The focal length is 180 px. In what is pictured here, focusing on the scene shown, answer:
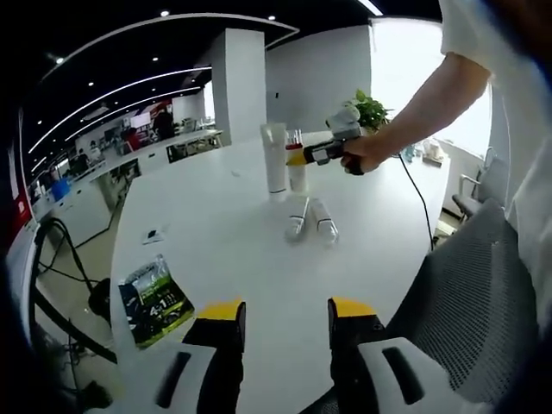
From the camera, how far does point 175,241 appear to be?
0.32m

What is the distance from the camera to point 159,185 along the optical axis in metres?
0.59

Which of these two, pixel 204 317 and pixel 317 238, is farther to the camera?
pixel 317 238

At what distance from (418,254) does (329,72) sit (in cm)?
300.4

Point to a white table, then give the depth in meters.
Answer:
[216, 198], 0.459 meters

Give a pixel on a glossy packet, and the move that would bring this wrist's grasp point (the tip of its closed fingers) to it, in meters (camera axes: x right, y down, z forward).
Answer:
[153, 299], offset (-0.192, 0.073, 0.076)

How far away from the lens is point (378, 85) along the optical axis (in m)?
1.75

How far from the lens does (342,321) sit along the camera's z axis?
0.259 feet

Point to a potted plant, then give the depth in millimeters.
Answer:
(370, 109), 886 millimeters

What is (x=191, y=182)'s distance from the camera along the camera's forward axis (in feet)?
1.89

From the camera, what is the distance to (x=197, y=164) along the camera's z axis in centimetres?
76.6

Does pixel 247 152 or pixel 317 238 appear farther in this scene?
pixel 247 152

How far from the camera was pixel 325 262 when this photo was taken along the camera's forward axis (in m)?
0.27

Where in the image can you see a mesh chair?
(470, 293)

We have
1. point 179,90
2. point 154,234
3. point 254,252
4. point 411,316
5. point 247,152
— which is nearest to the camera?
point 411,316

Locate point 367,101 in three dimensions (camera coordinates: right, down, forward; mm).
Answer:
(538, -747, 909)

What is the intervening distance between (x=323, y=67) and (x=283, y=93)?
97.5cm

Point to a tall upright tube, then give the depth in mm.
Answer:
(276, 159), 378 mm

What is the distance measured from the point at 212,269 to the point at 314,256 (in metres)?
0.16

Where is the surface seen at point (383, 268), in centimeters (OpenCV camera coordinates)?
(15.5, 8.0, 24.8)

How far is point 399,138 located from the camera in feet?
0.91

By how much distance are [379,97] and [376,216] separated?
2.44 m
